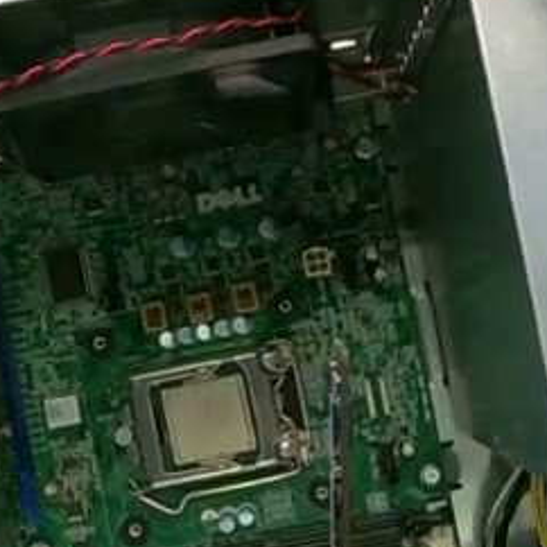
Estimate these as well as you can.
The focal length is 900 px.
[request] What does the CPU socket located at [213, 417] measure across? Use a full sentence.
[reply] The CPU socket located at [213, 417] is approximately 0.045 metres in width.
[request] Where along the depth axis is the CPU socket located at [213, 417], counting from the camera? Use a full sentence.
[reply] The estimated depth of the CPU socket located at [213, 417] from the camera is 0.349 metres.
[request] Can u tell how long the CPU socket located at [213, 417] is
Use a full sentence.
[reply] The actual length of the CPU socket located at [213, 417] is close to 0.064 metres.
